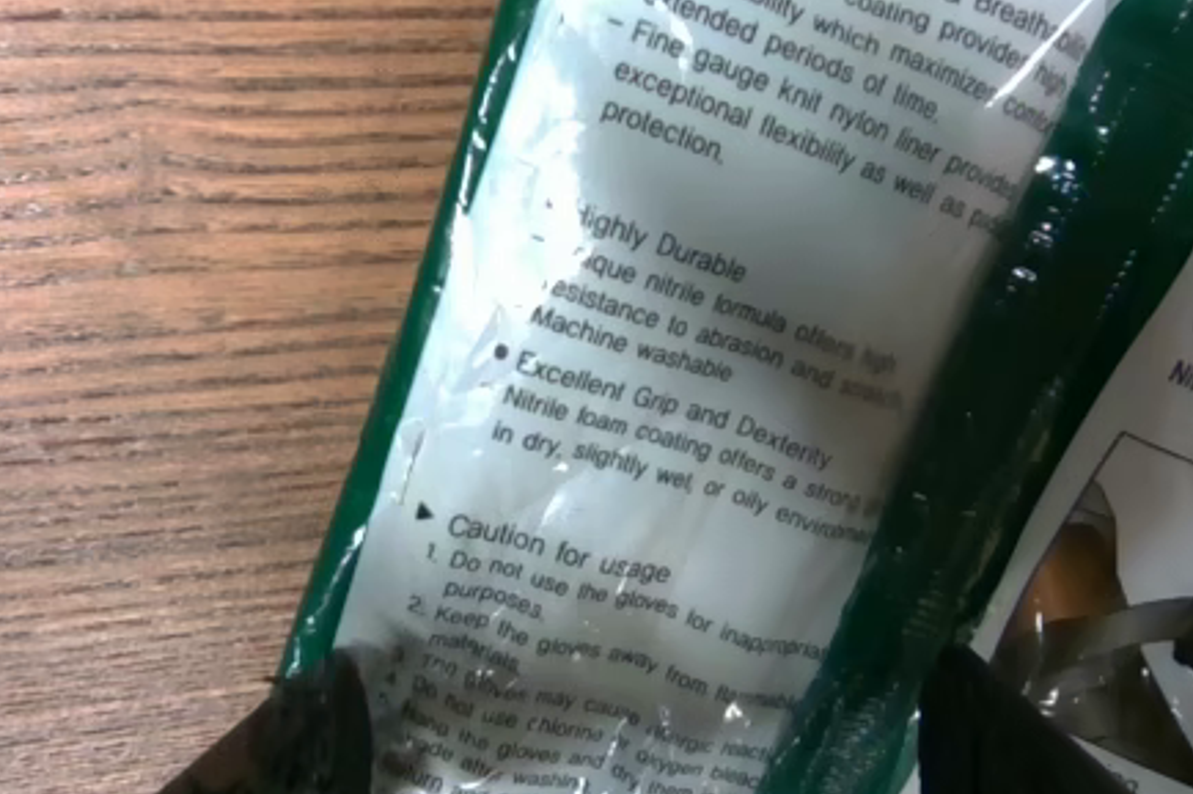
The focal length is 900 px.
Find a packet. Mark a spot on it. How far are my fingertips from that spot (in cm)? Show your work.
Where the fingertips would meet: pixel (659, 702), depth ≈ 9.5 cm
Packet: pixel (784, 56), depth ≈ 7.7 cm
Ahead = object depth - fingertip depth = 7.7 - 9.5 = -1.8 cm
Right of the fingertips ≈ 1.1 cm
Down from the fingertips ≈ -6.2 cm
Straight-line distance = sqrt(ahead^2 + right^2 + down^2) = sqrt((-1.8)^2 + 1.1^2 + (-6.2)^2) = 6.5 cm
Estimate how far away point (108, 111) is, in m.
0.08
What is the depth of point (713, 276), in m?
0.08
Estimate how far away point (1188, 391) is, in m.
0.09
